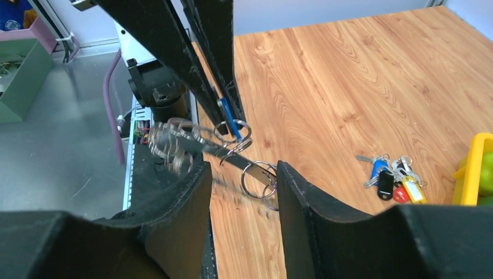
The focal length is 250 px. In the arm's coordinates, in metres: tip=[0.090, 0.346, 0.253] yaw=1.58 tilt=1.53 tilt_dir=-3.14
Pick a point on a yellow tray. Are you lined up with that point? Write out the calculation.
Yellow tray: pixel (466, 175)
Going straight down, the gripper lands at: (234, 168)
Gap right in the picture ~ 0.305 m
Gap up in the picture ~ 0.086 m (measured parallel to the ground, though from here the point appears below the landing spot)
Picture right, in the arm's axes = (cos(yaw), sin(yaw)) = (cos(1.58), sin(1.58)) = (-0.009, 1.000)
Picture up, in the arm's axes = (-sin(yaw), cos(yaw)) = (-1.000, -0.009)
Move = gap right * picture right + gap up * picture up = 0.305 * (-0.009, 1.000) + 0.086 * (-1.000, -0.009) = (-0.089, 0.304) m
Goal = tip + move = (0.090, 0.346) + (-0.089, 0.304) = (0.001, 0.650) m
Distance to move = sqrt((-0.089)**2 + 0.304**2) = 0.317 m
Lined up (within 0.02 m)? 0.317 >= 0.02, so no
